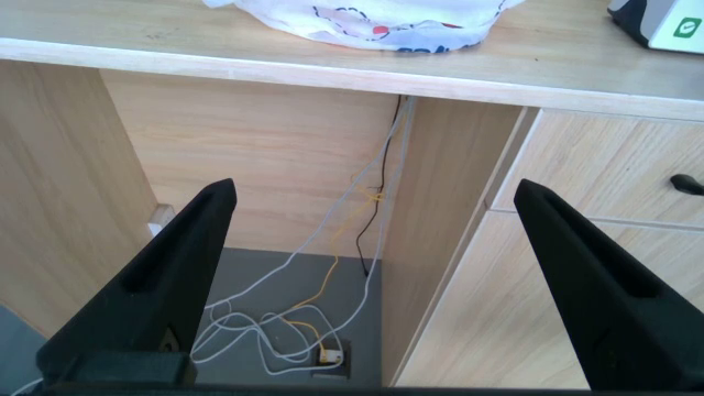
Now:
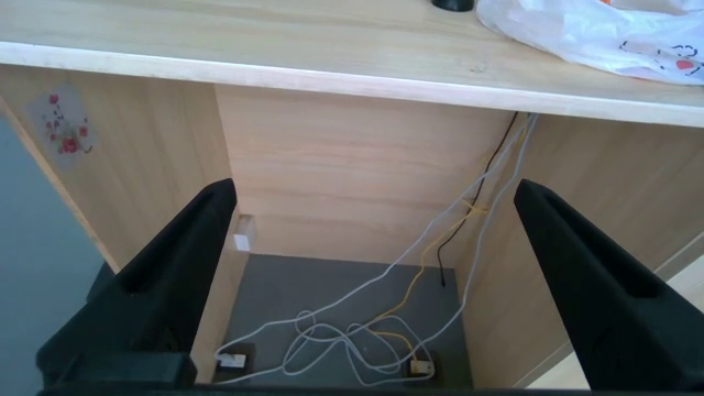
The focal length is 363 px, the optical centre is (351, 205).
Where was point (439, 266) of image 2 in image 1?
[359, 257]
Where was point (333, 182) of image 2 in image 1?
[239, 170]
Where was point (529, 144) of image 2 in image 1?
[414, 130]
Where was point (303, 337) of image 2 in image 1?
[215, 325]
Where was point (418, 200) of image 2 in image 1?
[327, 189]
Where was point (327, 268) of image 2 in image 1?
[250, 258]
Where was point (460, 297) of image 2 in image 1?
[379, 288]
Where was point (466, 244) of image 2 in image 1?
[384, 234]
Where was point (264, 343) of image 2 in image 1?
hidden
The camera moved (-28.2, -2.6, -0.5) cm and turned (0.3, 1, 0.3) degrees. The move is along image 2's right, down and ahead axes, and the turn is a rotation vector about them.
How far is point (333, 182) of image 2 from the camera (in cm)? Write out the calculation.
Match in image 1: (239, 170)
Lens distortion: small
Corrected for the turn = (239, 170) rotated by (-0.3, -1, -0.3) degrees = (232, 172)
Shift in x = 232 − 333 = -101 px
Pixels from centre = 232 − 351 = -119 px
Depth = (focal length × move right − pixels from centre × move ahead) ÷ shift = (363 × (-28.2) − (-119) × (-0.5)) ÷ (-101) = (-10236.6 − 59.5) ÷ (-101) = -10296.1 ÷ (-101) = 101.9 cm
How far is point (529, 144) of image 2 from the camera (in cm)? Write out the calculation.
Match in image 1: (414, 130)
Lens distortion: small
Corrected for the turn = (414, 130) rotated by (-0.3, -1, -0.3) degrees = (407, 132)
Shift in x = 407 − 529 = -122 px
Pixels from centre = 407 − 351 = 56 px
Depth = (focal length × move right − pixels from centre × move ahead) ÷ shift = (363 × (-28.2) − 56 × (-0.5)) ÷ (-122) = (-10236.6 − (-28)) ÷ (-122) = -10208.6 ÷ (-122) = 83.7 cm
